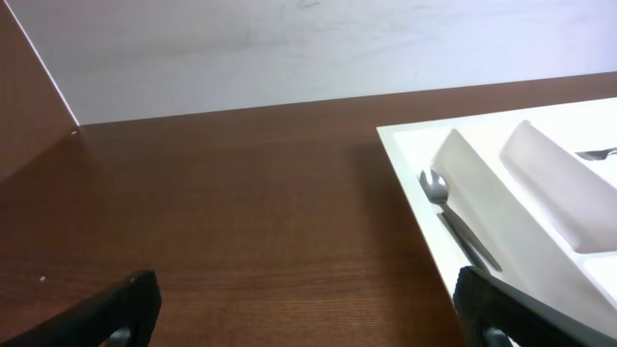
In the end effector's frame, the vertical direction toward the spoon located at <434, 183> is down.
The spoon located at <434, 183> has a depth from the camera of 35 centimeters.
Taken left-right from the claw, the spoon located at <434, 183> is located 14 centimeters to the right.
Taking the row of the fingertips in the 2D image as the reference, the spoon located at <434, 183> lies above it.
